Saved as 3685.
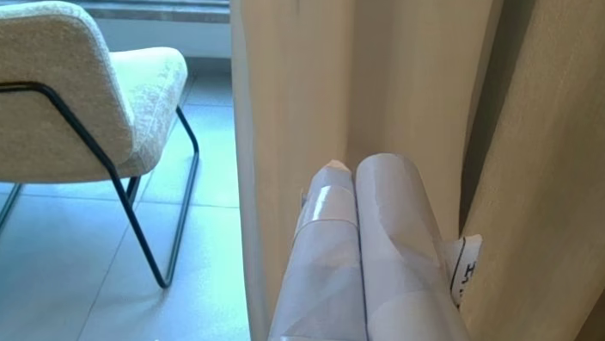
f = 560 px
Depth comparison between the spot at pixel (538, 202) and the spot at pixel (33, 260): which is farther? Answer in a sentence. The spot at pixel (33, 260) is the more distant one.
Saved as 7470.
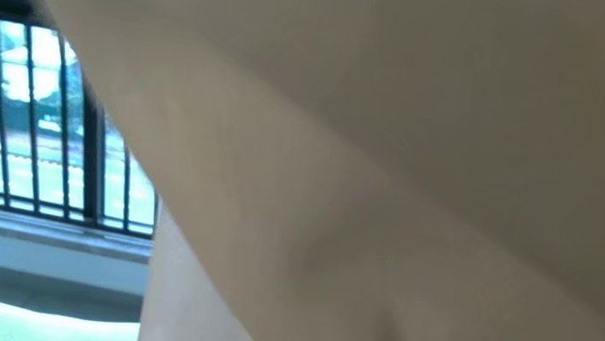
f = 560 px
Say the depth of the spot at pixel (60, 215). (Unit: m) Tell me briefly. Looks like 2.33 meters.
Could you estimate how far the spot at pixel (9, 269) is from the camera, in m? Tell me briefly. Close to 2.29 meters.
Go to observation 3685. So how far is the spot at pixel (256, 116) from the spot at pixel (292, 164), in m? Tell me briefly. ~0.05 meters
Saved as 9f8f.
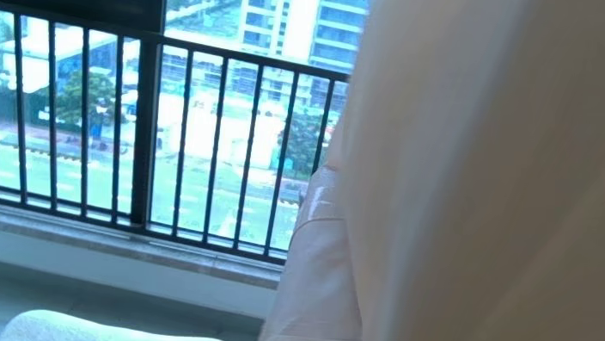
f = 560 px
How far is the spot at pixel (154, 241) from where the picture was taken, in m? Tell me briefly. Estimated at 2.25 meters.
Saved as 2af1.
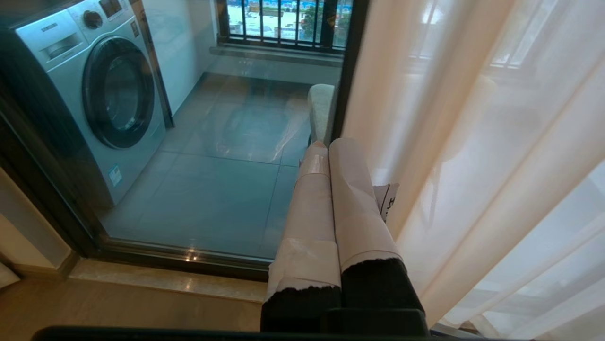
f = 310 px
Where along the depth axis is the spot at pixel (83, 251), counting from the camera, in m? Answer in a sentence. I'd estimate 1.17 meters.
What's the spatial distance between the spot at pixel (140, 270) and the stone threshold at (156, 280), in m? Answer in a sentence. They're about 0.09 meters apart.
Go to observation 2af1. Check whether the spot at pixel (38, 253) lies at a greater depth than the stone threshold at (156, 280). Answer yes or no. no
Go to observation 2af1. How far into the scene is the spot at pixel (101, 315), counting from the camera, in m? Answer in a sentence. The spot at pixel (101, 315) sits about 1.12 meters away.
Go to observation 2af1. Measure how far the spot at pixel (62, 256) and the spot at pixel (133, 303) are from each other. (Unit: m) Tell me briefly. Roughly 0.32 meters in a straight line.
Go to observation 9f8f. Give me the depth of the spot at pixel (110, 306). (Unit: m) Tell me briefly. Maybe 2.20 meters.
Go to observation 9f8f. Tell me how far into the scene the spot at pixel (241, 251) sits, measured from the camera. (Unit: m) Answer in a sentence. The camera is 2.26 meters from the spot at pixel (241, 251).
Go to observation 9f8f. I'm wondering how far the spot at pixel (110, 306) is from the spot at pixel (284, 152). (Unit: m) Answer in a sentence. It comes to 0.95 meters.
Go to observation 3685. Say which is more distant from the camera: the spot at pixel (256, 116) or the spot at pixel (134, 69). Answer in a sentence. It's the spot at pixel (134, 69).
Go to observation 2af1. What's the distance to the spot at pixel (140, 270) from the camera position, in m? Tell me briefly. Maybe 1.24 meters.
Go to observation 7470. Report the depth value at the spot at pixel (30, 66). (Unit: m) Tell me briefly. 2.10 meters from the camera.
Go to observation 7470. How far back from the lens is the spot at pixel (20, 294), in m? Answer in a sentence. I'd say 2.21 meters.
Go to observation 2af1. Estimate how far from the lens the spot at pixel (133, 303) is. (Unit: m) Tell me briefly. Maybe 1.15 meters.
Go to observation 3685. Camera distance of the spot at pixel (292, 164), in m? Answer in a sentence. I'd say 0.43 meters.
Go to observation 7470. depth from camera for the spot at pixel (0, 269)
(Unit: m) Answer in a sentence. It's 2.30 meters away.
